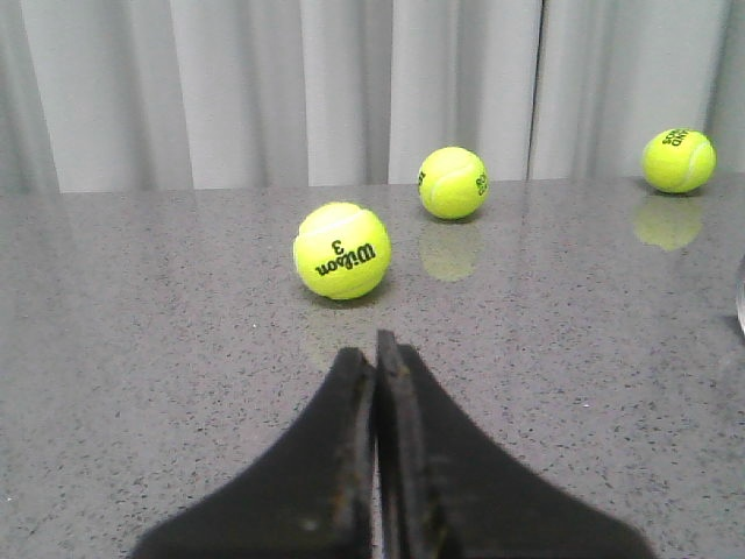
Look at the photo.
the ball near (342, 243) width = 7 cm
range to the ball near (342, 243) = 39 cm
